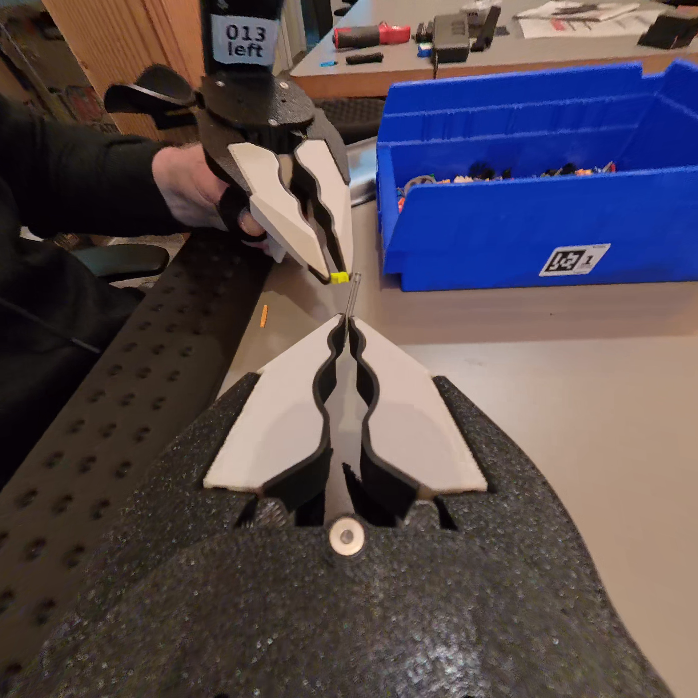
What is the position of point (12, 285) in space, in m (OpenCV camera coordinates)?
(-0.251, -0.047, 0.218)

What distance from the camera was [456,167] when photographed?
13.99 inches

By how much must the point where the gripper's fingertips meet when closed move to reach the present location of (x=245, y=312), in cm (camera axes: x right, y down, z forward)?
(-9.4, -1.8, 11.0)

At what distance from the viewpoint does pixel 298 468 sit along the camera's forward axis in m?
0.067

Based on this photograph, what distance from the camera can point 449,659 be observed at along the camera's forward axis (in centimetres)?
3.9

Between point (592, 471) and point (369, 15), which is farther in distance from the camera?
point (369, 15)

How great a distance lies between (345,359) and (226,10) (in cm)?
21.9

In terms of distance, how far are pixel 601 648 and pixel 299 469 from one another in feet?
0.179

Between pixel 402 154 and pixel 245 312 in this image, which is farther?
pixel 402 154

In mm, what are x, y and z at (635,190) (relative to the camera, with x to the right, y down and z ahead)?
(178, -98, 182)

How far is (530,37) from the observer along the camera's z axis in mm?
554

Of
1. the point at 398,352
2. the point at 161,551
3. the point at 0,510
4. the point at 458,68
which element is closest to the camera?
the point at 161,551

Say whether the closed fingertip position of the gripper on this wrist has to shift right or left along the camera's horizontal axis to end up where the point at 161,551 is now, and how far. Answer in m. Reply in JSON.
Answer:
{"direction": "left", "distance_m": 0.034}

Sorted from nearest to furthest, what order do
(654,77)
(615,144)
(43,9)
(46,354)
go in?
(46,354)
(654,77)
(615,144)
(43,9)

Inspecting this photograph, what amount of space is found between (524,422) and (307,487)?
0.179m

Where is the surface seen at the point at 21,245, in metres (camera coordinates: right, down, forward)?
(-0.276, -0.087, 0.247)

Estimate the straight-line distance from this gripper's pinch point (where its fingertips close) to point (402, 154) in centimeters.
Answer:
29.6

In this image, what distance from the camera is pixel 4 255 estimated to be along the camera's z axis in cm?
22.1

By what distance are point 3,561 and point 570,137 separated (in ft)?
1.900

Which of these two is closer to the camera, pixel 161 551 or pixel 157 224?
pixel 161 551

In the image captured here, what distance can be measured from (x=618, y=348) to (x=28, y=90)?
10.663 feet

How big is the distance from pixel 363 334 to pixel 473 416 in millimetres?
53

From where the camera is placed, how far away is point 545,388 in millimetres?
209

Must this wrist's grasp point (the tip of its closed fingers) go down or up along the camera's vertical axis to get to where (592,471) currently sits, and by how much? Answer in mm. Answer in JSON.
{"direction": "down", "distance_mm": 88}

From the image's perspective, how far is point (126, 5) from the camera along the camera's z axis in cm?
39.4

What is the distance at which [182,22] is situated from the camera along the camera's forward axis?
43.2 cm

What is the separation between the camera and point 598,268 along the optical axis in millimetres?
243
